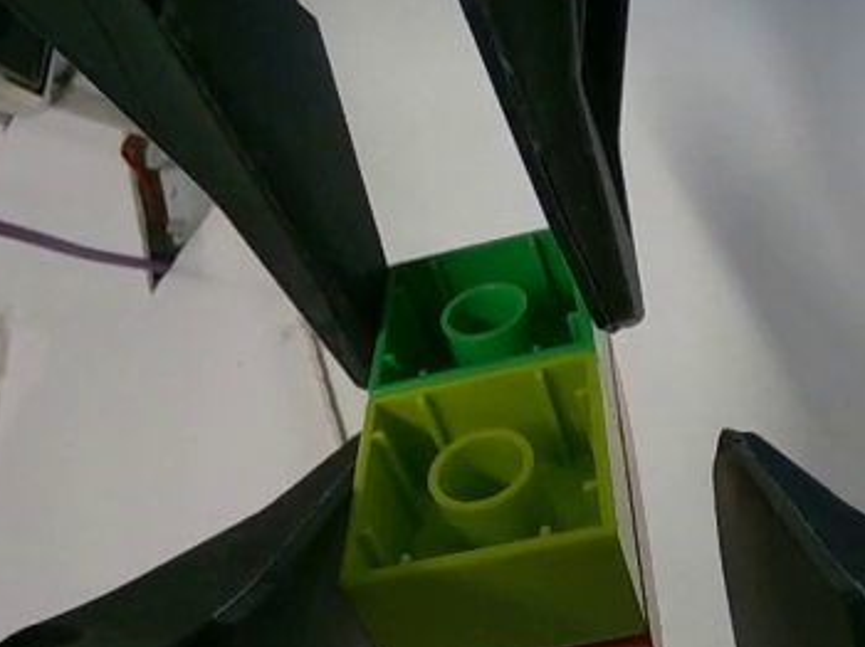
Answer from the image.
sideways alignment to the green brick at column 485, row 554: 0.7 centimetres to the left.
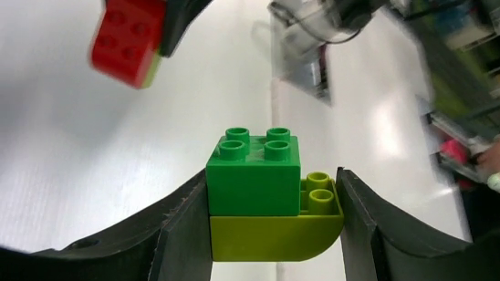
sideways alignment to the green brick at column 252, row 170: 0.7 centimetres to the left.
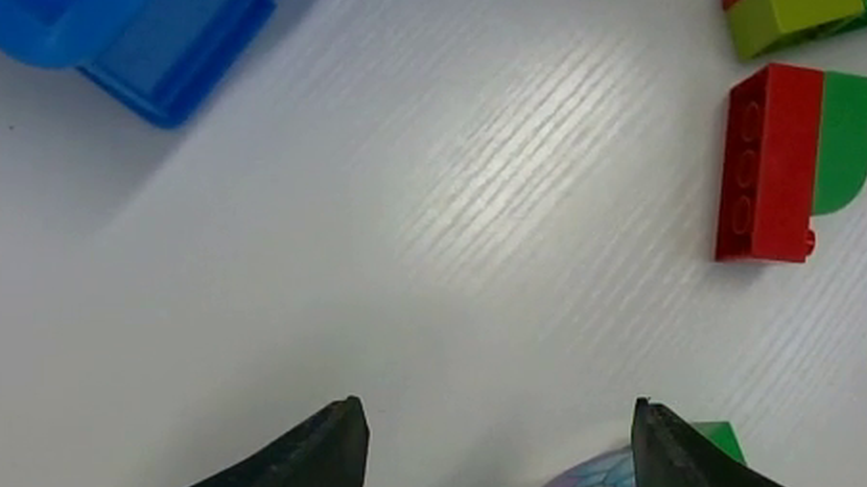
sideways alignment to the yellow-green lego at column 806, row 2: 9.8 centimetres to the right.
